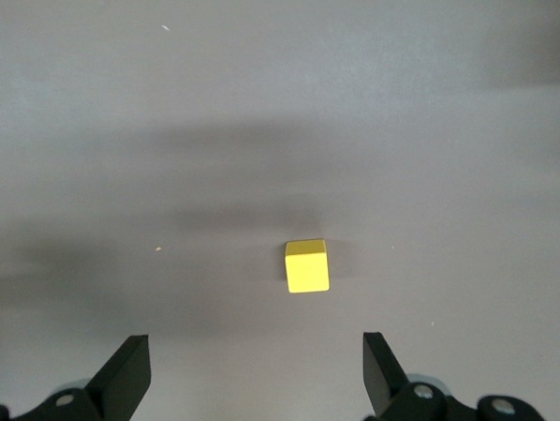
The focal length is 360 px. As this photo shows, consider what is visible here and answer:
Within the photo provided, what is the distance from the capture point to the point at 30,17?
416 mm

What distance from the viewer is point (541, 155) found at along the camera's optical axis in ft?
1.40

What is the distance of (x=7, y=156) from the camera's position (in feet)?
1.52

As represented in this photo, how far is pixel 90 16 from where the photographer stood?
0.41m

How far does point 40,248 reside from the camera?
50.0 centimetres

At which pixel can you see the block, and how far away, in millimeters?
(306, 266), 439 millimeters

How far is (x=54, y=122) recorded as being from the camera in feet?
1.47

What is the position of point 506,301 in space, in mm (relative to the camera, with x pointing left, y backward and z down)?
(-303, -482, 122)

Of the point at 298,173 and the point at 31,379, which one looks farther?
the point at 31,379

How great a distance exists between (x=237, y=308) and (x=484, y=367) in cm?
36.1

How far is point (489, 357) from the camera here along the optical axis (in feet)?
1.66

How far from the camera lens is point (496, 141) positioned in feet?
1.40

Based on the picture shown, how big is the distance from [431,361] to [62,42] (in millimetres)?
634

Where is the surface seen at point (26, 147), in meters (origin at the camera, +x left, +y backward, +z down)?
(0.325, -0.460, -0.081)

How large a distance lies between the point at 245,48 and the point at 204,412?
528 mm

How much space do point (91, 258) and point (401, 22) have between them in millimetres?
491

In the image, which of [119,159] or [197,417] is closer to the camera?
[119,159]

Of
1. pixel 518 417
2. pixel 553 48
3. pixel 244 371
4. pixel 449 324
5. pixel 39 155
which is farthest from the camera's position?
pixel 244 371
